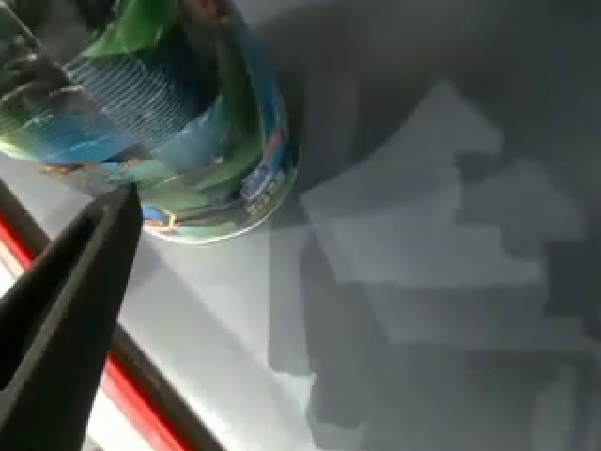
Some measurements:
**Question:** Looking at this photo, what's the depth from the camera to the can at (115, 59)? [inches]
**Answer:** About 3.3 in.

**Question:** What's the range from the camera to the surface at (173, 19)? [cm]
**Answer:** I'd say 9.3 cm.

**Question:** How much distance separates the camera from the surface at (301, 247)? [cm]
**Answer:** Roughly 22.1 cm.

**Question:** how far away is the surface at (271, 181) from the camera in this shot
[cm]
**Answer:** Roughly 18.7 cm from the viewpoint.

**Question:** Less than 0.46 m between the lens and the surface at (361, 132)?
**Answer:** Yes

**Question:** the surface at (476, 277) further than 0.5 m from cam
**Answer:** No

